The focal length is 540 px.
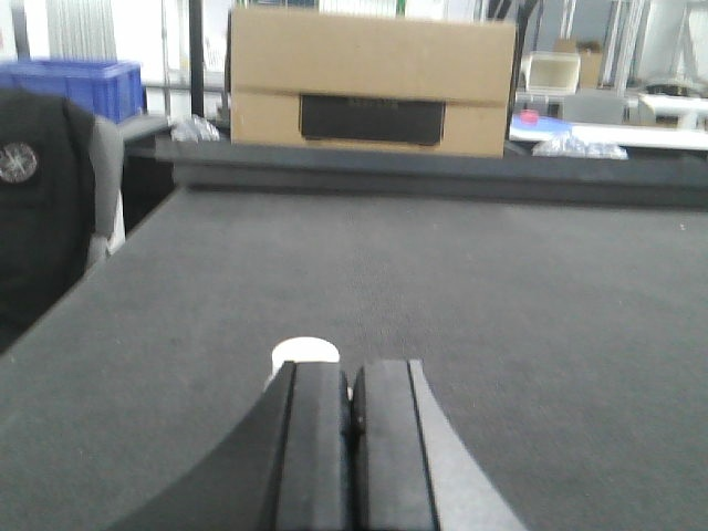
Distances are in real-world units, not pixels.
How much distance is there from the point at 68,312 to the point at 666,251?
0.71 meters

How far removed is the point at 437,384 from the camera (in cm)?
40.5

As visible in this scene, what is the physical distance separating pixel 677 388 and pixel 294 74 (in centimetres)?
67.0

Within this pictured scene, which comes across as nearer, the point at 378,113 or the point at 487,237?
the point at 487,237

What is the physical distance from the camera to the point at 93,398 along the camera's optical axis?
36.8 cm

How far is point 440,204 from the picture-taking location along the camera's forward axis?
89.3cm

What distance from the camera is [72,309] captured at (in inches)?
19.10

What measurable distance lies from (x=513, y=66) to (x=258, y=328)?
2.467 ft

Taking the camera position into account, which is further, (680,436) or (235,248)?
(235,248)

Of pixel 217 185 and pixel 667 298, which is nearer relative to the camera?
pixel 667 298

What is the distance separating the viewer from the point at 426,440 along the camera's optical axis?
3.29 inches

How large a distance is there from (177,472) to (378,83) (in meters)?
0.70

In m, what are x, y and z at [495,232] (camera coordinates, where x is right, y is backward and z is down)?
(0.214, -0.763, -0.012)

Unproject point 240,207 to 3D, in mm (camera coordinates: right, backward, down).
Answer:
(-151, -821, -51)

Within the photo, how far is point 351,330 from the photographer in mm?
477

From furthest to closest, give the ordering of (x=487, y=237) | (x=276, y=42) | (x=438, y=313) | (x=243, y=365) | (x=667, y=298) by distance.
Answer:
(x=276, y=42) > (x=487, y=237) > (x=667, y=298) > (x=438, y=313) > (x=243, y=365)

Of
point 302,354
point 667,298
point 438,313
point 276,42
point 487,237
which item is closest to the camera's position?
point 302,354

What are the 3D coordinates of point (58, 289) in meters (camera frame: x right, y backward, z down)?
(-0.496, -0.964, 0.084)

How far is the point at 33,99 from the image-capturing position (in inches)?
37.70

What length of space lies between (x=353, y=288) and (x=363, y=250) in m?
0.11

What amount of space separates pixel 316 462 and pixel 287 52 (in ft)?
2.79

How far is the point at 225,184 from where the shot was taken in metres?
0.90

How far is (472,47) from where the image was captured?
0.88 meters
